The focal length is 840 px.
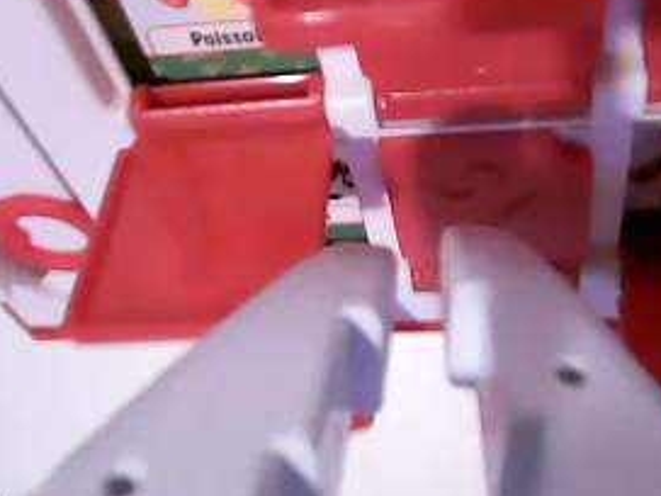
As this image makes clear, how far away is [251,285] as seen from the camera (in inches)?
3.44

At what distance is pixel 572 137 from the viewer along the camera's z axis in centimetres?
10.3

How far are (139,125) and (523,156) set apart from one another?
0.049 metres

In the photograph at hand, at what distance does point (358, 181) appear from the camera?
117 millimetres

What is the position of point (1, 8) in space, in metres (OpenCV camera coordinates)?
(-0.037, -0.027, 0.092)

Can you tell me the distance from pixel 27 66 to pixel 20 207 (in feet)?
0.110

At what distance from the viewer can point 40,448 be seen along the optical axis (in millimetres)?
173

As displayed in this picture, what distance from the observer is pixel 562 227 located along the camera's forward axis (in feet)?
0.392

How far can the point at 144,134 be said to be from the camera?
10.7cm

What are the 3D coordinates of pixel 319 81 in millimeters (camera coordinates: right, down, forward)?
(-1, -21, 103)

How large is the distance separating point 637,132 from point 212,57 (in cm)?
5.8

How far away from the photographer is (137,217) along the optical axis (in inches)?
3.90

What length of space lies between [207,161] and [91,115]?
0.057 feet

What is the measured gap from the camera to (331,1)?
0.051 metres

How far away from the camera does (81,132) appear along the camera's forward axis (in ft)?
0.358

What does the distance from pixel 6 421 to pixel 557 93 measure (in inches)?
5.13

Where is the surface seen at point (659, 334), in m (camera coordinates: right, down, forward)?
(0.045, 0.012, 0.117)
